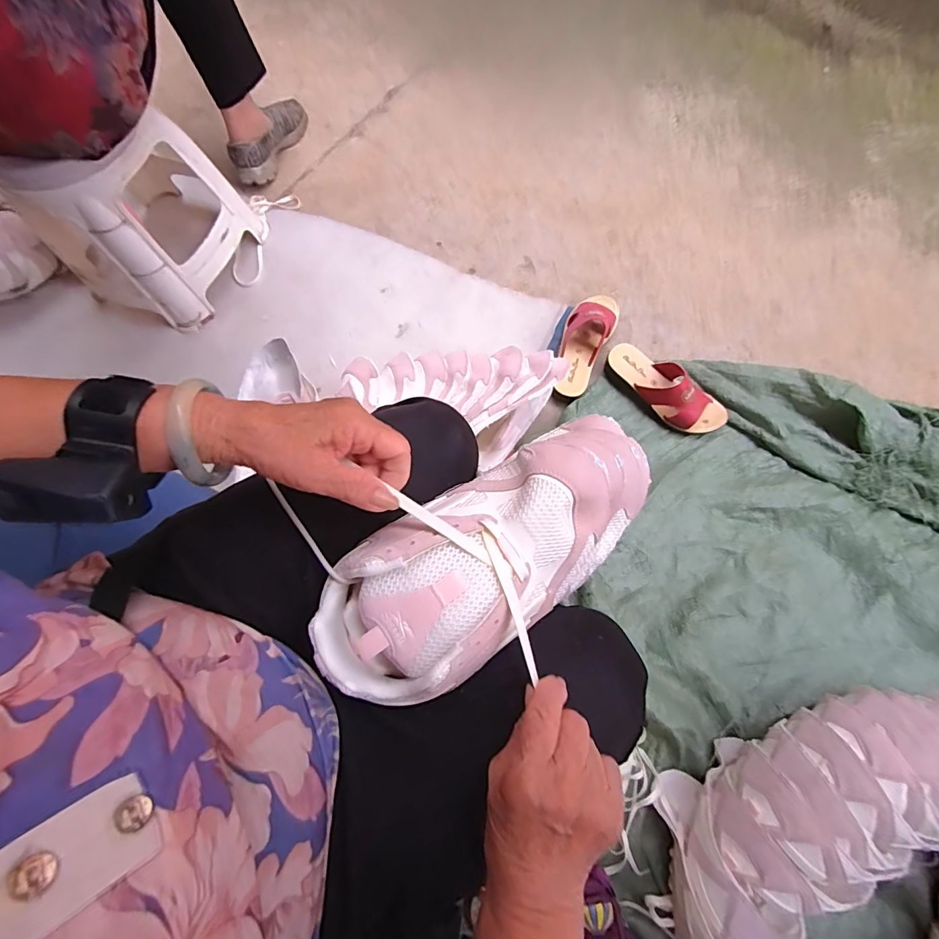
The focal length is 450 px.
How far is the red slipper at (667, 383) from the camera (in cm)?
78.9
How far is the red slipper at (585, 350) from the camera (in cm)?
82.9
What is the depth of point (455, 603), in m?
0.303
